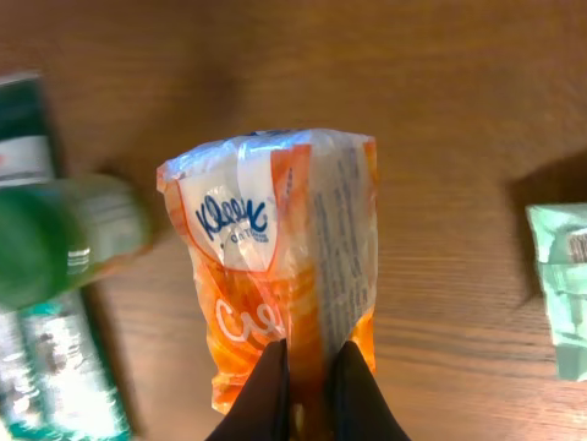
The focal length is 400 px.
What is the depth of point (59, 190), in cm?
22.3
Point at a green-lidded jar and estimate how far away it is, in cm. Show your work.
Pixel: (53, 232)
Edges: (39, 183), (71, 288)
Apparent span = sqrt((71 - 39)^2 + (288 - 183)^2) = 110 px
True span ≈ 6.0 cm
Distance = focal length * true span / apparent span = 400 * 6.0 / 110 = 21.8 cm
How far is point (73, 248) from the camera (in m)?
0.21
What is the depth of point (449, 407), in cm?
23.7
